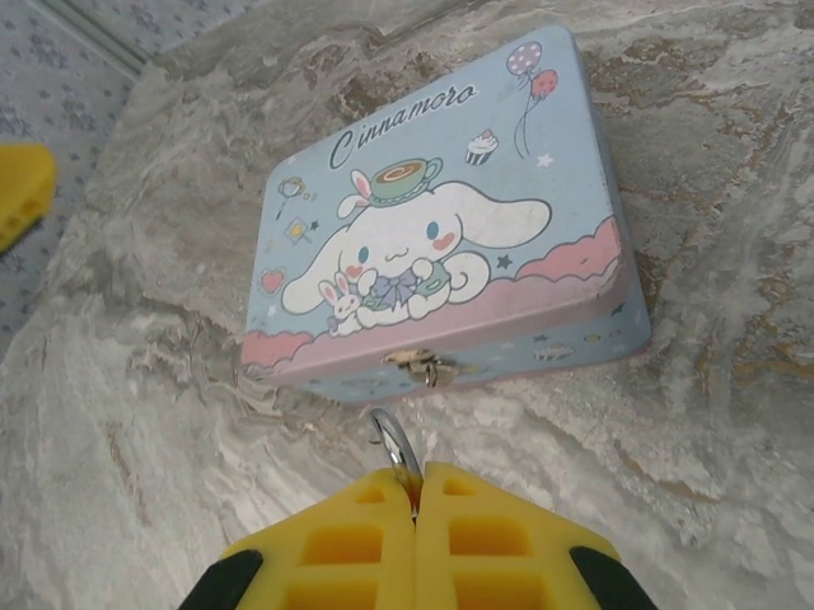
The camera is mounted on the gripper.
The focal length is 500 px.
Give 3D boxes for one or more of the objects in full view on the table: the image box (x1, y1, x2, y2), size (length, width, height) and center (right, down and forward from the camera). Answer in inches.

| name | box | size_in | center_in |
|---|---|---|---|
| blue Cinnamoroll tin box | [243, 27, 651, 403] | [6.7, 5.0, 3.0] | [0.6, -1.0, 9.5] |

